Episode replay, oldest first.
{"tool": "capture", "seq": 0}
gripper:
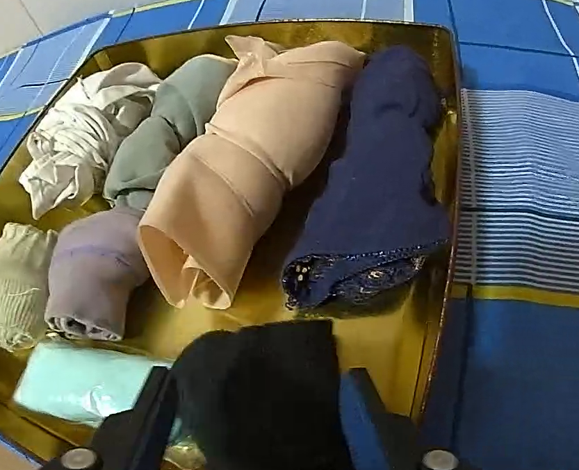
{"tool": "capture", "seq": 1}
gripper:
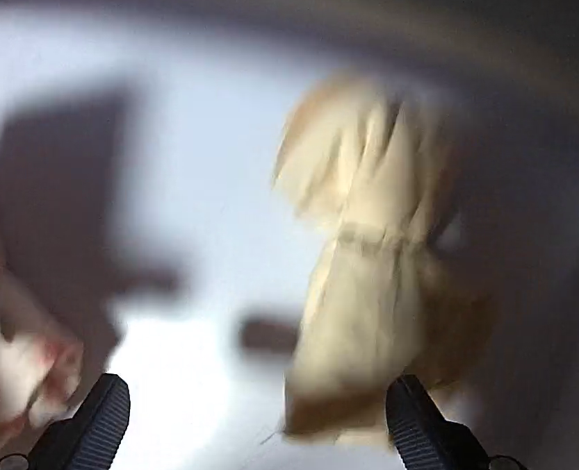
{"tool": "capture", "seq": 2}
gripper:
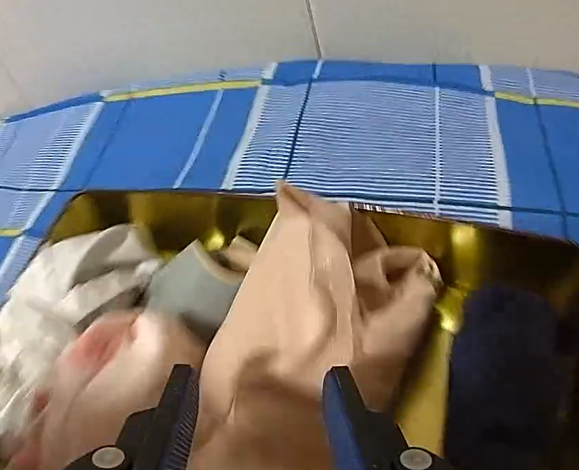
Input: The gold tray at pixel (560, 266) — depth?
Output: Around 0.154 m.
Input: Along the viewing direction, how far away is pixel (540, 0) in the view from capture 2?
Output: Around 0.259 m.
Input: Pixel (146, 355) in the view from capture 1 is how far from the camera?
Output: Around 0.200 m.
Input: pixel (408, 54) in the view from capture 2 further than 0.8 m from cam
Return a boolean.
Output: False
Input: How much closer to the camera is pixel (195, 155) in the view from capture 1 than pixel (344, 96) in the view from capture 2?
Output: 0.089 m.
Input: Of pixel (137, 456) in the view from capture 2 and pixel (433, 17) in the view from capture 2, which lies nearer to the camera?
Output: Pixel (137, 456) in the view from capture 2.
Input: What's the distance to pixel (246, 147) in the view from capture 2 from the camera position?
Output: Around 0.297 m.
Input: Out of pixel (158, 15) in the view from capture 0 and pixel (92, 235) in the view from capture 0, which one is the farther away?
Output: Pixel (158, 15) in the view from capture 0.
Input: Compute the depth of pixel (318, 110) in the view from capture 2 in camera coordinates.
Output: Around 0.302 m.
